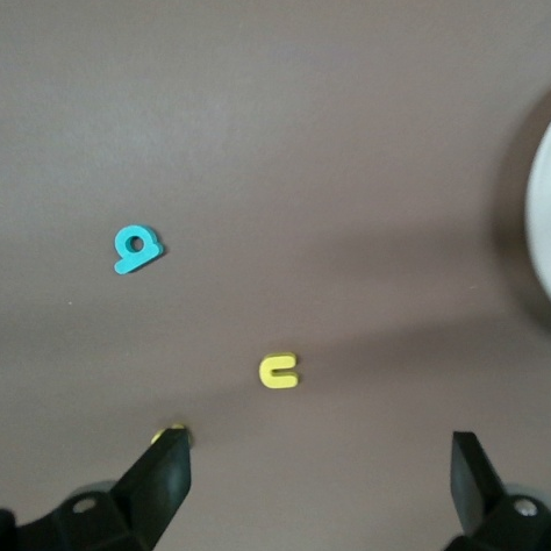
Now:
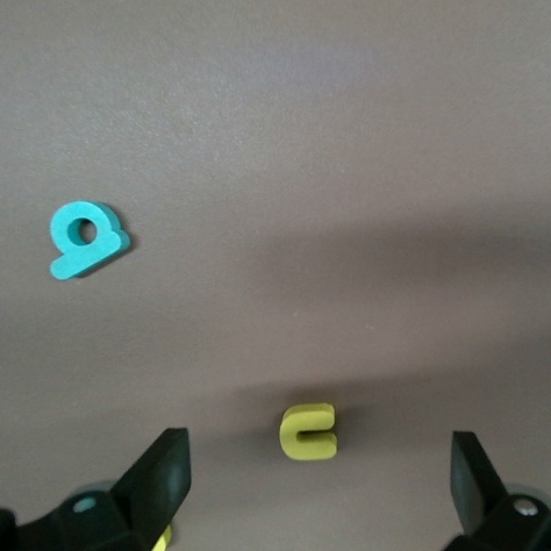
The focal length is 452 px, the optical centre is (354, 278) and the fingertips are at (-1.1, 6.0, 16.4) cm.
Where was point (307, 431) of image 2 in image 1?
[277, 369]
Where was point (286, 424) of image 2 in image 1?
[264, 365]
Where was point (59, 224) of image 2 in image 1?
[120, 240]
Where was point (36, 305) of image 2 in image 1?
[103, 290]
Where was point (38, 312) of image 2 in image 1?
[105, 294]
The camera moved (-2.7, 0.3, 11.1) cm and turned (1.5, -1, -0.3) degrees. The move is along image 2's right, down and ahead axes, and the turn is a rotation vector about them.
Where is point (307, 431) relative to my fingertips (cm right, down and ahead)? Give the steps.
Match in image 1: (277, 369)
Lens distortion: small
Corrected for the turn = (277, 369) rotated by (-1.5, 1, 0.3) degrees = (284, 381)
Disparity in y = 381 - 431 = -50 px
Pixels from centre = 381 - 278 = 103 px
Depth = (focal length * move down - pixels from centre * move ahead) / disparity = (452 * 0.3 - 103 * 11.1) / (-50) = (135.6 - 1143.3) / (-50) = -1007.7 / (-50) = 20.2 cm
Right of the camera = (x - centre x) * depth / focal length = (307 - 354) * 20.2 / 452 = -2.1 cm
Down from the camera = (y - centre y) * depth / focal length = (431 - 278) * 20.2 / 452 = 6.8 cm
Offset = (right, down, depth) - fingertips = (-2.1, 6.8, 20.2) - (-1.1, 6.0, 16.4) = (-1.0, 0.8, 3.8) cm
Between the fingers? no
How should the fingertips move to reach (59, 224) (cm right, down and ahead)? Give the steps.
Match in image 1: (120, 240)
Lens distortion: small
Corrected for the turn = (120, 240) rotated by (-1.5, 1, 0.3) degrees = (131, 251)
Disparity in x = 131 - 59 = 72 px
Pixels from centre = 131 - 354 = -223 px
Depth = (focal length * move right - pixels from centre * move ahead) / disparity = (452 * (-2.7) - (-223) * 11.1) / 72 = (-1220.4 - (-2475.3)) / 72 = 1254.9 / 72 = 17.4 cm
Right of the camera = (x - centre x) * depth / focal length = (59 - 354) * 17.4 / 452 = -11.4 cm
Down from the camera = (y - centre y) * depth / focal length = (224 - 278) * 17.4 / 452 = -2.1 cm
Offset = (right, down, depth) - fingertips = (-11.4, -2.1, 17.4) - (-1.1, 6.0, 16.4) = (-10.3, -8.1, 1.0) cm
Between the fingers? no
